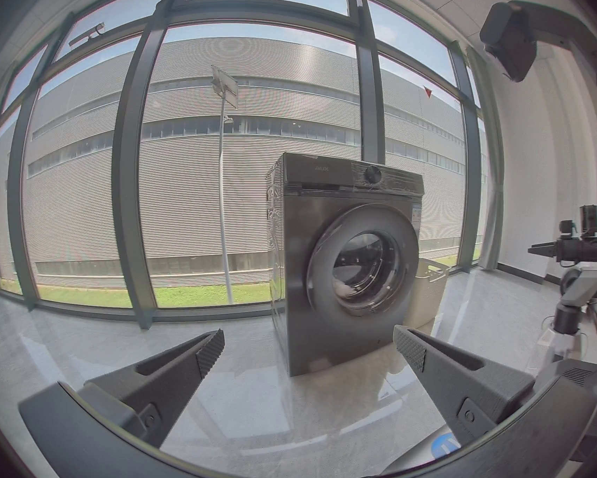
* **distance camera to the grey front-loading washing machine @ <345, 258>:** 0.70 m
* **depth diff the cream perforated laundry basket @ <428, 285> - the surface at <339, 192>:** 0.29 m
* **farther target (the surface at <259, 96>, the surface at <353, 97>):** The surface at <353, 97>
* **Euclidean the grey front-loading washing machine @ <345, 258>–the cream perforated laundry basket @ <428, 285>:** 0.55 m
